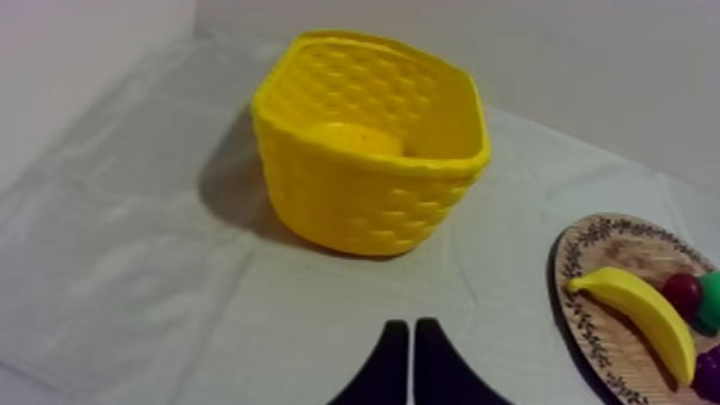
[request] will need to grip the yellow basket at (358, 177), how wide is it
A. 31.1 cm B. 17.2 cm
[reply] B
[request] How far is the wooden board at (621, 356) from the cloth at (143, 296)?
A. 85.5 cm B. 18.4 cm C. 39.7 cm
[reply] C
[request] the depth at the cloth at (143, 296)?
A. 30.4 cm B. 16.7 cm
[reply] A
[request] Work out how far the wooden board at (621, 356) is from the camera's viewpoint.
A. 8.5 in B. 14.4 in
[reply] B
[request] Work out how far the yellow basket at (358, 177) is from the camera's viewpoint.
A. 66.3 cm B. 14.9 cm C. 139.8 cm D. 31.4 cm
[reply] D
